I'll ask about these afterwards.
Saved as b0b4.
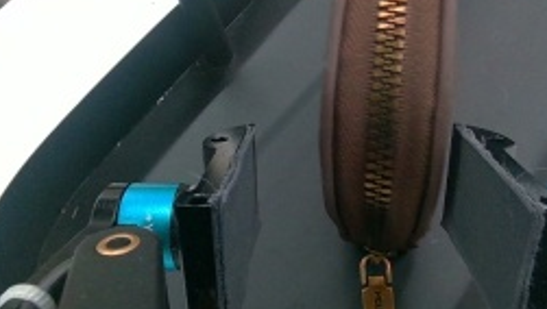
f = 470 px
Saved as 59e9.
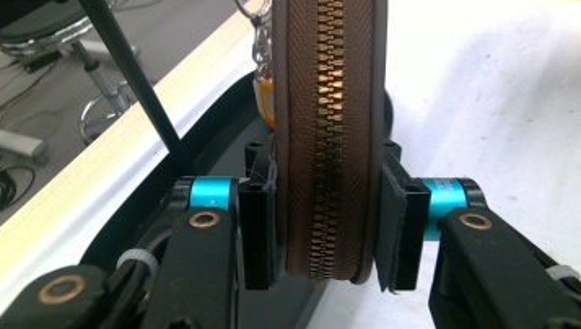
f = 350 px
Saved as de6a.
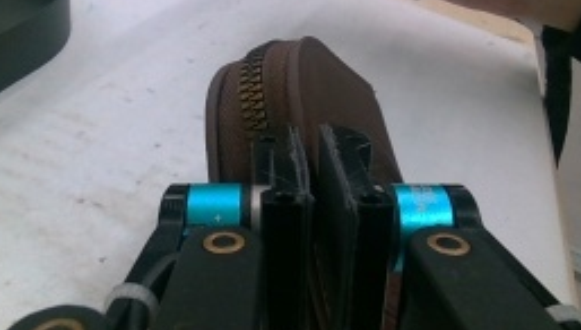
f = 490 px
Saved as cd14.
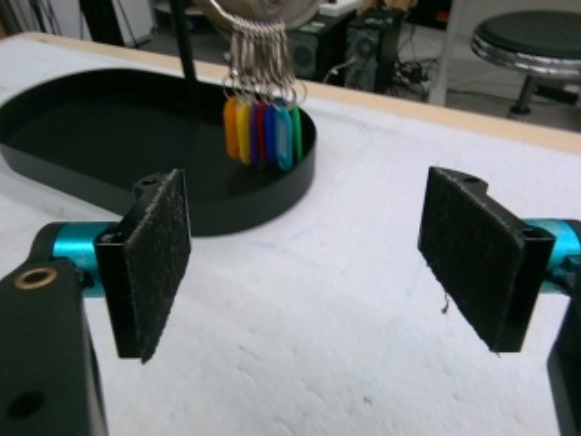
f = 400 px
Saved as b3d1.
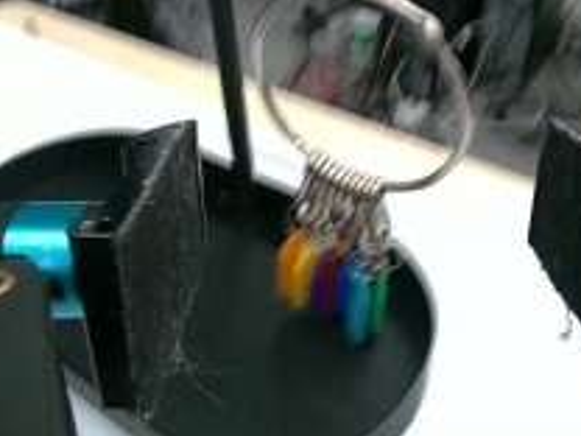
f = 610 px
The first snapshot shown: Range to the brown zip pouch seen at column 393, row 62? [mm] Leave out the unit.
111

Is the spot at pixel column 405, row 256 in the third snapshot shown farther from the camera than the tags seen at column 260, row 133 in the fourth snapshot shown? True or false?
False

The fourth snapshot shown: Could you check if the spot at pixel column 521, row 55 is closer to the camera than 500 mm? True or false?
False

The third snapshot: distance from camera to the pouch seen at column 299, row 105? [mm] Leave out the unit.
118

